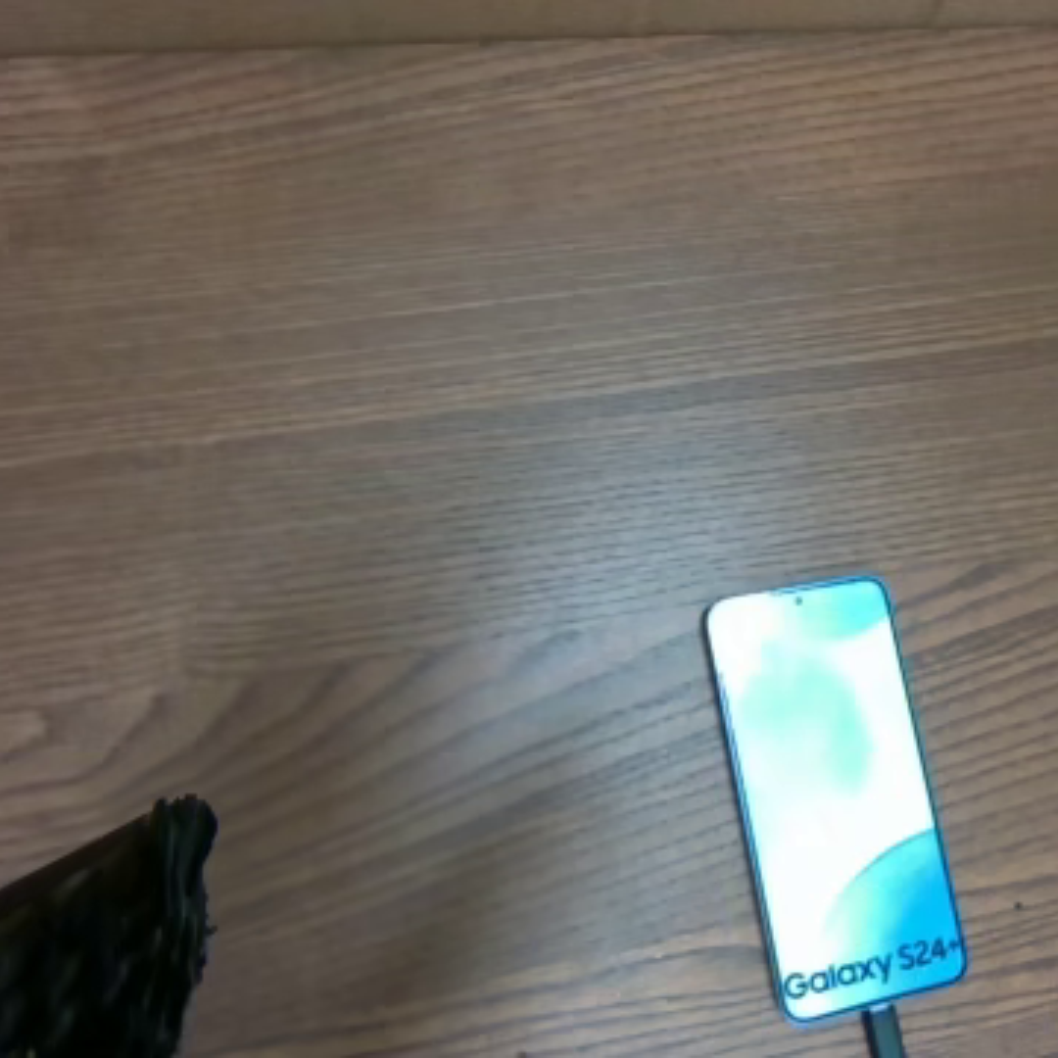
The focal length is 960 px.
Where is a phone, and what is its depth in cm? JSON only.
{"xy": [859, 915], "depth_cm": 35.5}
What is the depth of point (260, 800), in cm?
33.4
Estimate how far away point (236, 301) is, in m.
0.367
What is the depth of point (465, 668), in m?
0.355
